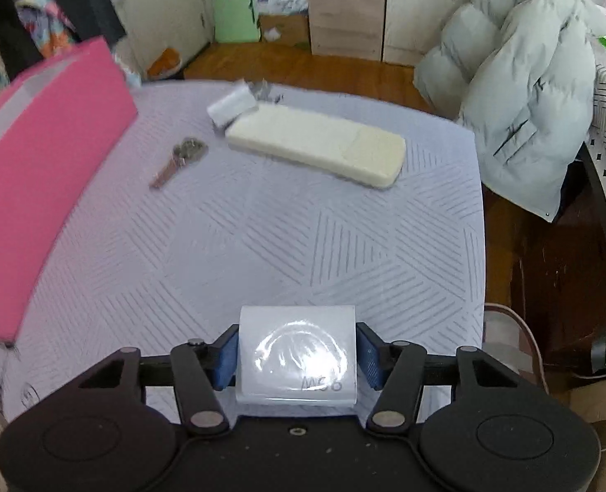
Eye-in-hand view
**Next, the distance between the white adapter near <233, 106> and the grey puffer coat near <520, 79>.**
approx. 539 mm

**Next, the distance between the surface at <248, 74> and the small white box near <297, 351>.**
approx. 1917 mm

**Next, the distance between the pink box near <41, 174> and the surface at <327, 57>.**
approx. 1935 mm

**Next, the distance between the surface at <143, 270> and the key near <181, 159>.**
approx. 100 mm

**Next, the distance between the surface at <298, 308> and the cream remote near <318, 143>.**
approx. 137 mm

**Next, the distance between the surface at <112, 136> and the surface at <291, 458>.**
approx. 336 mm

